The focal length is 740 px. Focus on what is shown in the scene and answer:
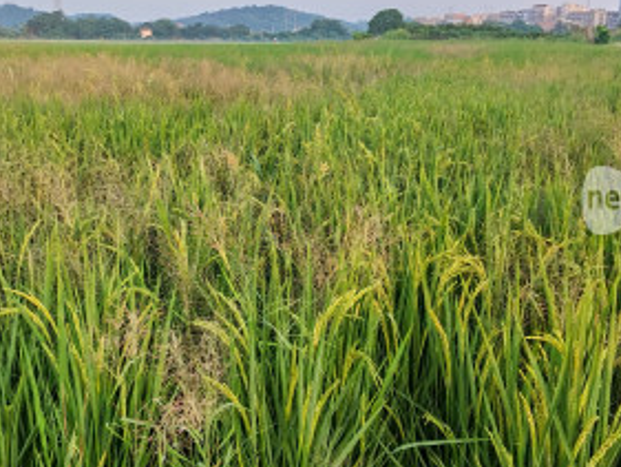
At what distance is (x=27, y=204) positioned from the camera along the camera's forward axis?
2.89 m

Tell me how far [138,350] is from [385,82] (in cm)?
835

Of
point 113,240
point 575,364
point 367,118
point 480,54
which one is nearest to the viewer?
point 575,364

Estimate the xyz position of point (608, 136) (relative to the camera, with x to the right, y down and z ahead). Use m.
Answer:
(1.82, -0.62, 4.98)

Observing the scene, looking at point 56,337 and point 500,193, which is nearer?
point 56,337

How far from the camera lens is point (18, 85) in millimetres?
7567

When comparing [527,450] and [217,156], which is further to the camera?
[217,156]

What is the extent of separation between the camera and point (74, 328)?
1.68 meters

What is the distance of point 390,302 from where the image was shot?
1.88m

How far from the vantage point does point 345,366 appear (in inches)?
64.7

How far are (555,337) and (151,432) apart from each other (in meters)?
0.87

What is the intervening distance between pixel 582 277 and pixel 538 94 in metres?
6.17

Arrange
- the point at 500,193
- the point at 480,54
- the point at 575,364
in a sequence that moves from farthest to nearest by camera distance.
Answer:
the point at 480,54 → the point at 500,193 → the point at 575,364

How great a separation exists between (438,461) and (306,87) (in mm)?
7304

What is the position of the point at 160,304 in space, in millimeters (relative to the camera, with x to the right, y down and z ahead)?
(-434, 199, 2045)

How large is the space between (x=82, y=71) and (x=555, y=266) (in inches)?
354

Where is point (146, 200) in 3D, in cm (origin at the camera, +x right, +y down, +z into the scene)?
(-67, -13, 287)

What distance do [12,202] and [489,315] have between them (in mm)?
1940

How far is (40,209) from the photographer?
2.52 metres

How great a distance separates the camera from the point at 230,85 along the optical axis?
846 cm

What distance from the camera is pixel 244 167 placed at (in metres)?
3.71

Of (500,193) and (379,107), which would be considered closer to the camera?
(500,193)

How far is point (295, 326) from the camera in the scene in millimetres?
1967
